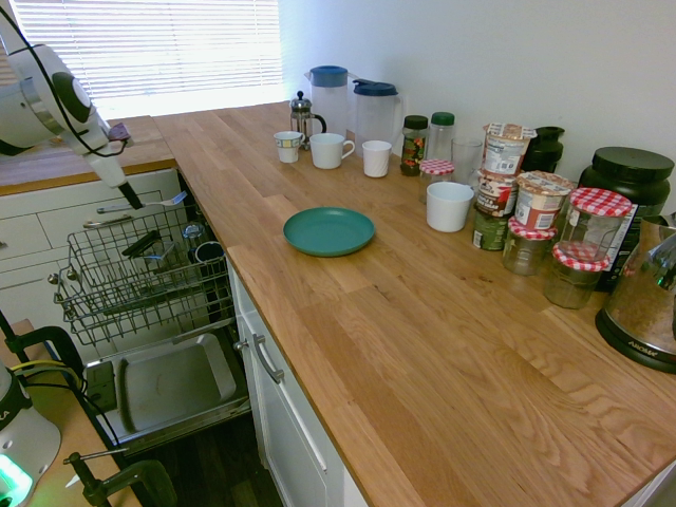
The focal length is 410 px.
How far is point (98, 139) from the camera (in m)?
0.776
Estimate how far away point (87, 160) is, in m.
0.779
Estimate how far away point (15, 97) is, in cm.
66.0
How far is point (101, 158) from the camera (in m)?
0.787
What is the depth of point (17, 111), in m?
0.662
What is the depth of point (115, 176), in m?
0.811
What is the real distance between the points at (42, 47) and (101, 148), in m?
0.185
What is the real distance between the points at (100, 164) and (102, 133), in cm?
5.8
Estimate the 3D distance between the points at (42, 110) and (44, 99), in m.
0.018
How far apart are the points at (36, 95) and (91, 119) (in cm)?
13.2
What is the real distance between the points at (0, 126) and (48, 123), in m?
0.066
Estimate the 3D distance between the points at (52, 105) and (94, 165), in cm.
13.6
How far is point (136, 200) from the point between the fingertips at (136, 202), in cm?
1.6
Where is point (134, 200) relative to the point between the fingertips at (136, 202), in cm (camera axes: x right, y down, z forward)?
0.3, -0.3, -1.7
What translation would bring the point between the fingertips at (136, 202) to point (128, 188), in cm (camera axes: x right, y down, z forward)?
0.2, -2.5, -4.3
